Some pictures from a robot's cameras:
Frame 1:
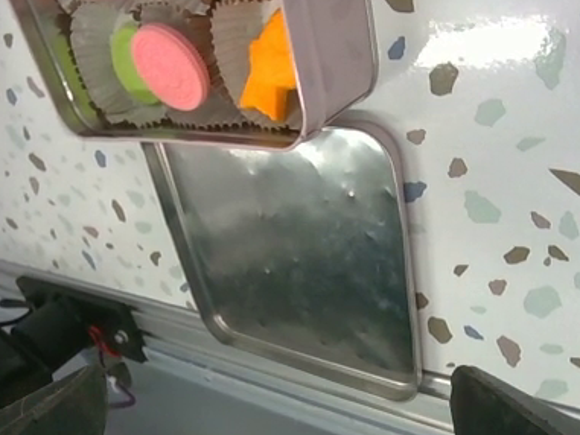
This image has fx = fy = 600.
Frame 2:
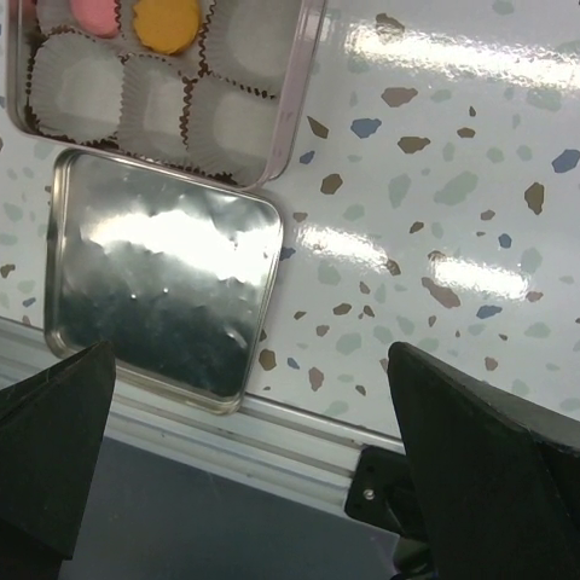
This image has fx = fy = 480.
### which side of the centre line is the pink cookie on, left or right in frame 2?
left

